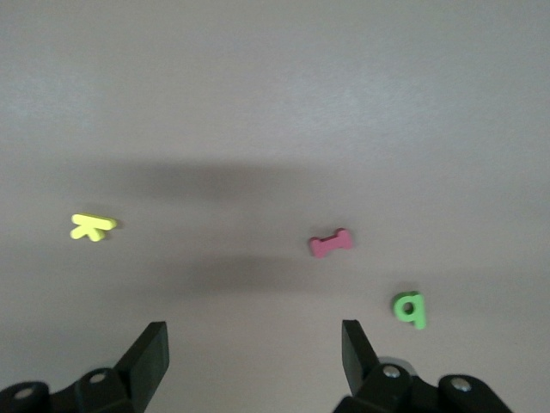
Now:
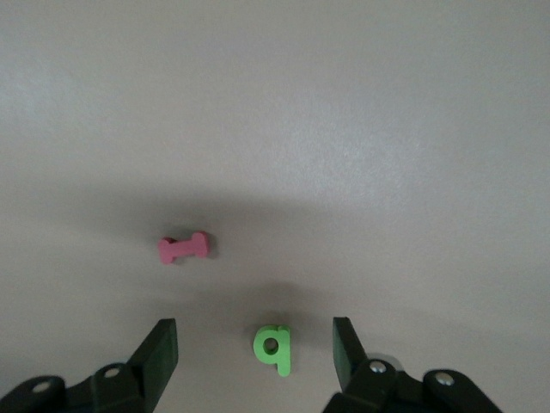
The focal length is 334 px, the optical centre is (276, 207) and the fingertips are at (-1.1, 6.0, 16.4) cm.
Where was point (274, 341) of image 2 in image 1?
[409, 304]
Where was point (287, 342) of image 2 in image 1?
[422, 304]
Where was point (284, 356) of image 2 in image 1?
[419, 315]
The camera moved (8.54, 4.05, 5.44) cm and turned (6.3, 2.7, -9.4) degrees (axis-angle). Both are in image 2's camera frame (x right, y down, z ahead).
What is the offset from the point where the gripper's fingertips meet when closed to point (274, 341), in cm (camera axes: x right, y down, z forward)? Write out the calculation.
Same point in image 1: (409, 304)
Lens distortion: small
Corrected for the turn = (409, 304) rotated by (-6.3, -2.7, 9.4) degrees = (375, 363)
Disparity in x = 375 - 274 = 101 px
Pixels from centre = 375 - 276 = 99 px
Depth = (focal length * move right - pixels from centre * move ahead) / disparity = (334 * 8.54 - 99 * 5.44) / 101 = (2852.36 - 538.56) / 101 = 2313.8 / 101 = 22.9 cm
Right of the camera = (x - centre x) * depth / focal length = (274 - 276) * 22.9 / 334 = -0.1 cm
Down from the camera = (y - centre y) * depth / focal length = (341 - 207) * 22.9 / 334 = 9.2 cm
From the fingertips = (right, down, depth) - fingertips = (-0.1, 9.2, 22.9) - (-1.1, 6.0, 16.4) = (1.0, 3.2, 6.5) cm
Between the fingers? no
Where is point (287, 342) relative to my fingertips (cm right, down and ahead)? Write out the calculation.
Same point in image 1: (422, 304)
Lens distortion: small
Corrected for the turn = (422, 304) rotated by (-6.3, -2.7, 9.4) degrees = (388, 365)
Disparity in x = 388 - 287 = 101 px
Pixels from centre = 388 - 276 = 112 px
Depth = (focal length * move right - pixels from centre * move ahead) / disparity = (334 * 8.54 - 112 * 5.44) / 101 = (2852.36 - 609.28) / 101 = 2243.08 / 101 = 22.2 cm
Right of the camera = (x - centre x) * depth / focal length = (287 - 276) * 22.2 / 334 = 0.7 cm
Down from the camera = (y - centre y) * depth / focal length = (342 - 207) * 22.2 / 334 = 9.0 cm
From the fingertips = (right, down, depth) - fingertips = (0.7, 9.0, 22.2) - (-1.1, 6.0, 16.4) = (1.8, 3.0, 5.8) cm
Between the fingers? no
